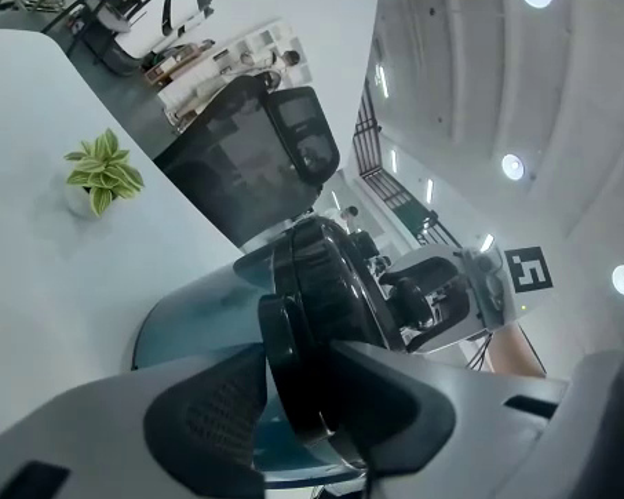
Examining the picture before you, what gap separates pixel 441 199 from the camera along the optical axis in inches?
239.07

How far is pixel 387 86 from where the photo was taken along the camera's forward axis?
5729 millimetres

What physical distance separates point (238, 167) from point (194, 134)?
171 millimetres

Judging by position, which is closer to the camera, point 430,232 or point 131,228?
point 131,228

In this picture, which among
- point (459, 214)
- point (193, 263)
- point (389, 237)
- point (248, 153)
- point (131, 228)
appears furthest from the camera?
point (459, 214)

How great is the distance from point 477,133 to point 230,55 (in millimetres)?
6079

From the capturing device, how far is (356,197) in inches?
233.56

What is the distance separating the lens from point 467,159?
5.032 metres

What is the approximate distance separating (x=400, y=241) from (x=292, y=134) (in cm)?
468.9

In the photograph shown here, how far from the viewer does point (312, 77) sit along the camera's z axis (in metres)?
2.596

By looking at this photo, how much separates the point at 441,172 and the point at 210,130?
721.5cm

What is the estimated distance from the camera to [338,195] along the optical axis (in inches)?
241.95

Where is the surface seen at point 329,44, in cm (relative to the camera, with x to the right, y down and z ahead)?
(33.1, -296.4, 227.9)

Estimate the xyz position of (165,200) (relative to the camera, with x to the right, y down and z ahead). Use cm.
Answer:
(-25.0, -8.3, 30.5)

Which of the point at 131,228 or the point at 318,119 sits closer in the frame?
the point at 131,228

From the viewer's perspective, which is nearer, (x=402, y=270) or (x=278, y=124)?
(x=402, y=270)

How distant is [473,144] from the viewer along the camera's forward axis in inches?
185.79

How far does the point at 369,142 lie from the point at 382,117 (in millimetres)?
1858

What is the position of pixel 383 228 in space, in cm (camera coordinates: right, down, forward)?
(179.7, -52.4, 513.6)

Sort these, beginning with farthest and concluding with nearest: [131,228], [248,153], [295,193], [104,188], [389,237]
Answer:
[389,237], [295,193], [248,153], [131,228], [104,188]

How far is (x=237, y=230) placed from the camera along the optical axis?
74.8cm

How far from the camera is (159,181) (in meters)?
0.305

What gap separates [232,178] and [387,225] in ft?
16.482
